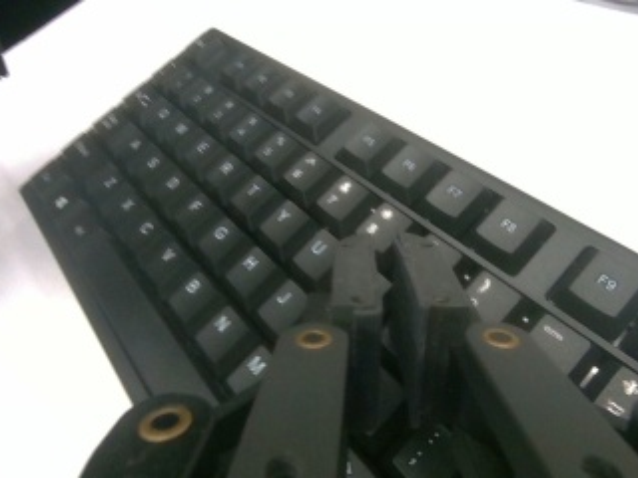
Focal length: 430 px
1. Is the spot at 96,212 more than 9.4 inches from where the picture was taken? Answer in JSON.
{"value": false}
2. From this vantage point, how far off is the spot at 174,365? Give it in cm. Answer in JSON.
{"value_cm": 13.5}
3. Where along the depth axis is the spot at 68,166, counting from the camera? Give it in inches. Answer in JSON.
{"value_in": 8.3}
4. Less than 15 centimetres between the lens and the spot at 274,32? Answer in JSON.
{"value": false}
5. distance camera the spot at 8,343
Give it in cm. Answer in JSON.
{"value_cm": 18.7}
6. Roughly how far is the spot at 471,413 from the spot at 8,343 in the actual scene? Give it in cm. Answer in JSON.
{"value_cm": 19.7}
